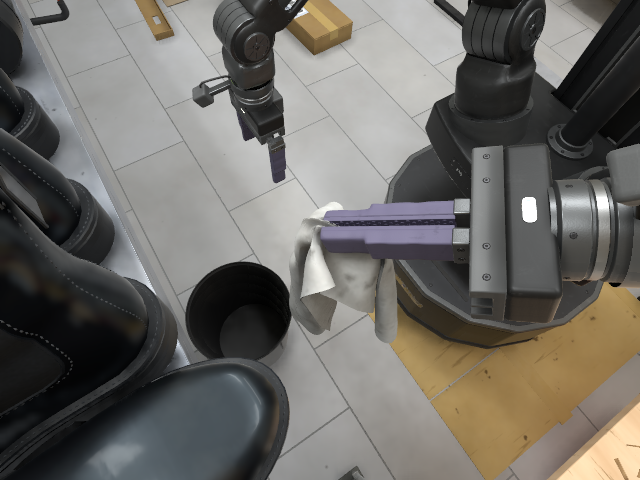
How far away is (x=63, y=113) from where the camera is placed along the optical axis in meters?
0.366

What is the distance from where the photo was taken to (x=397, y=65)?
5.374 feet

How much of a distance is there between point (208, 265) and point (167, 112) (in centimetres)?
67.0

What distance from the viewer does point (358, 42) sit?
1694 millimetres

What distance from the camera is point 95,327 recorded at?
0.616 ft

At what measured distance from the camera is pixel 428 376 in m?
1.084

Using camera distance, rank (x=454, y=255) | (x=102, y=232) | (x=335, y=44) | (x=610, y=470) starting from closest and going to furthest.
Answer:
(x=454, y=255) < (x=102, y=232) < (x=610, y=470) < (x=335, y=44)

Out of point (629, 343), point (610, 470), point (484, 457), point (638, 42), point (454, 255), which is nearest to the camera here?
point (454, 255)

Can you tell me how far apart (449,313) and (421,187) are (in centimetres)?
34.9

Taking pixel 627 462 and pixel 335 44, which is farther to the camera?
pixel 335 44

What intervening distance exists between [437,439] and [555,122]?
81.5 centimetres

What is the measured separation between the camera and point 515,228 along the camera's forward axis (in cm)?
23.4

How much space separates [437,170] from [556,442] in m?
0.789

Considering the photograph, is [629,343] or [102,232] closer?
[102,232]

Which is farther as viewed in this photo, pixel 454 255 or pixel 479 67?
pixel 479 67

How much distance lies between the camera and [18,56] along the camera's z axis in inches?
14.49

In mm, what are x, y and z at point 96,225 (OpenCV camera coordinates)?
(-162, -10, 281)

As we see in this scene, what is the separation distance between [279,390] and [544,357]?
3.720 feet

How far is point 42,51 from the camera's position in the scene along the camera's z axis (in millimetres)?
425

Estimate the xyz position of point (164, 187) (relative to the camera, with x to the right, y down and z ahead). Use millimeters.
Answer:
(-534, -180, 1333)

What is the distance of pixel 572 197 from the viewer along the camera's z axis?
0.224m

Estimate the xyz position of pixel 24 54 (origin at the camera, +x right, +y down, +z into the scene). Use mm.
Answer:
(-304, -191, 399)

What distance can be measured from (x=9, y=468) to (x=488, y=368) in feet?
3.671
